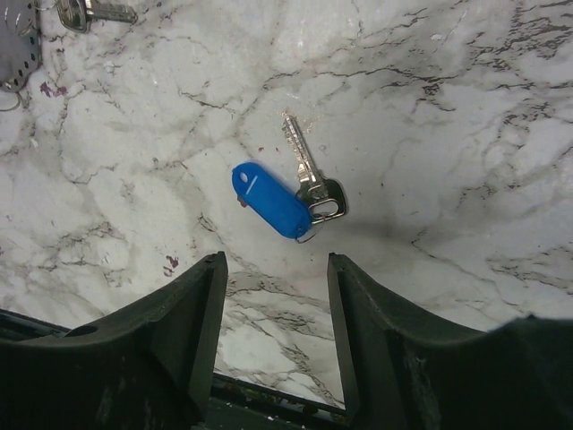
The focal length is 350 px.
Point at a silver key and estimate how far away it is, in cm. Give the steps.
Position in the image: (319, 190)
Opposite edges: (283, 127), (334, 218)
Size in the image = √((334 - 283)² + (218 - 127)²) = 104 px
Physical size ≈ 4.9 cm
Distance = focal length · physical size / size in the image = 350 · 4.9 / 104 = 16.5 cm
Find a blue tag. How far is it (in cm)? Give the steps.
Position in the image: (255, 185)
Opposite edges: (235, 168), (307, 231)
Size in the image = √((307 - 235)² + (231 - 168)²) = 96 px
Physical size ≈ 5.0 cm
Distance = focal length · physical size / size in the image = 350 · 5.0 / 96 = 18.2 cm
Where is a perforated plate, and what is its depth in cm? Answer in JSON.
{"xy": [19, 49], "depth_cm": 21.5}
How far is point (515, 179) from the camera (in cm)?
13.4
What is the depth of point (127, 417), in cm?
6.6
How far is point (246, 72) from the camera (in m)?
0.16
